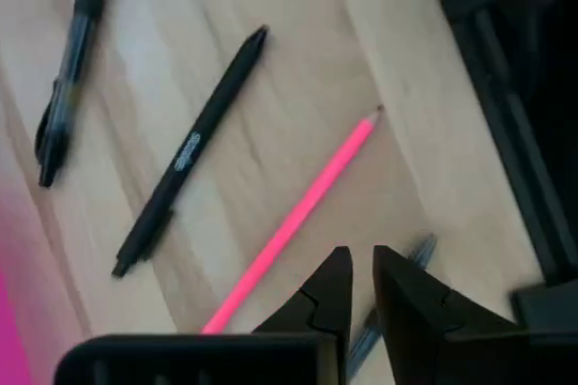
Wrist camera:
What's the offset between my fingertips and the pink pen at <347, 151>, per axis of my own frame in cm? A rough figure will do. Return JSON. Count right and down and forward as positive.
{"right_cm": 0, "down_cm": -2, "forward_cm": 7}
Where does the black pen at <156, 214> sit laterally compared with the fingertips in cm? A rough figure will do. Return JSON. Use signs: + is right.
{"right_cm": -9}
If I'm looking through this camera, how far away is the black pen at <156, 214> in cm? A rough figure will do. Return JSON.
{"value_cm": 17}
